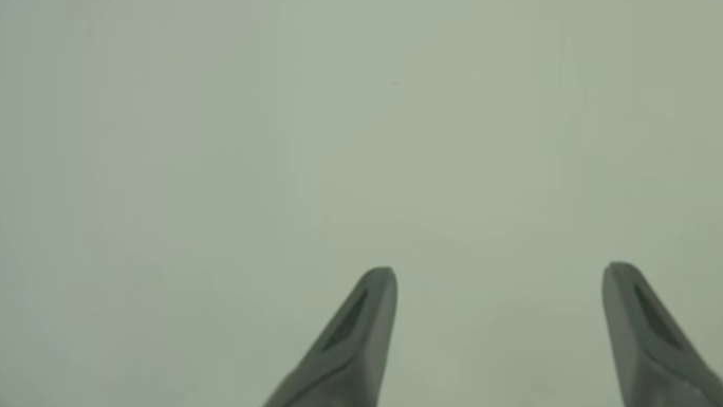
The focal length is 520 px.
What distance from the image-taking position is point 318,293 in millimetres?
636

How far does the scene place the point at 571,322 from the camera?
517 millimetres

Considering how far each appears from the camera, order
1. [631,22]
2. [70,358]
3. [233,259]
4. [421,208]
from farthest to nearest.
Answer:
[70,358] > [233,259] > [421,208] > [631,22]

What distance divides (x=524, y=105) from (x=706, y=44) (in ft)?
0.510

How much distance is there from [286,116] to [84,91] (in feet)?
0.837

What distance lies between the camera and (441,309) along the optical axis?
57.6 cm

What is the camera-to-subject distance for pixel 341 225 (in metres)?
0.593

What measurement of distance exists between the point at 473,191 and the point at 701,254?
226 mm

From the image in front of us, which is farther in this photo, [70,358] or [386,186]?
[70,358]

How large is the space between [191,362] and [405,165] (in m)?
0.437

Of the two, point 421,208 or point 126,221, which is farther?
point 126,221

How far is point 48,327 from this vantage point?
85.6 centimetres

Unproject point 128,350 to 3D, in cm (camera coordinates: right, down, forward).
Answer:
(-32.5, 21.0, 80.4)

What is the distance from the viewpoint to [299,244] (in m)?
0.624

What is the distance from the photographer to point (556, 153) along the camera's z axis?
0.471 metres

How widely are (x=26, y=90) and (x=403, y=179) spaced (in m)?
0.469

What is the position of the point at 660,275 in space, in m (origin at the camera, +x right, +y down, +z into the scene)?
(0.286, 0.067, 0.462)

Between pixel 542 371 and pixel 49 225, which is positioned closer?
pixel 542 371

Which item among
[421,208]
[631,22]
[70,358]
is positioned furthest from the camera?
[70,358]

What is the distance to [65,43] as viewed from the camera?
665 mm

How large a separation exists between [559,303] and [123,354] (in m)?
0.627

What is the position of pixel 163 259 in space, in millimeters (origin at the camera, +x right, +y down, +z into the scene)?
(-242, 72, 716)

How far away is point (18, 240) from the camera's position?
0.810 metres
